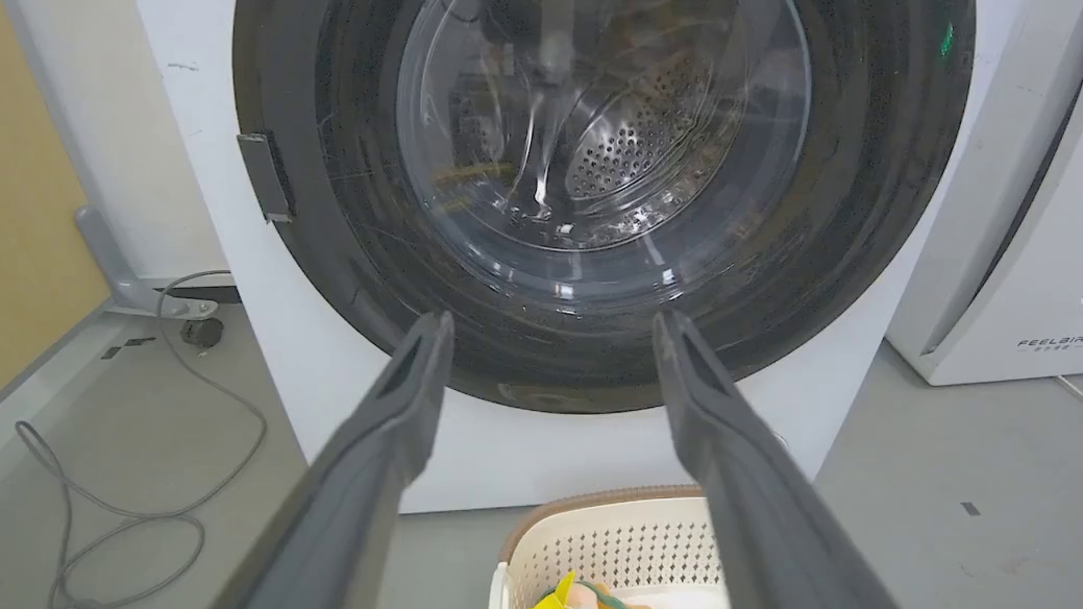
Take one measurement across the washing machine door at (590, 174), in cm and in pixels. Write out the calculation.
Real span ≈ 46.9 cm
Edges: (276, 174), (941, 174)
Span in pixels = 941 - 276 = 665 px
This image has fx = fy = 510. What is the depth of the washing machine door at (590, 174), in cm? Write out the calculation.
Distance from the camera = focal length · real span / span in pixels = 510 · 46.9 / 665 = 36.0 cm
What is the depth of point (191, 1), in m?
0.311
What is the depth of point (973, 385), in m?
0.830
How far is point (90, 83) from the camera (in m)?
0.784
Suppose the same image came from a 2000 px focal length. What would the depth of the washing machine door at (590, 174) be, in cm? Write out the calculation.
Distance from the camera = focal length · real span / span in pixels = 2000 · 46.9 / 665 = 141.1 cm
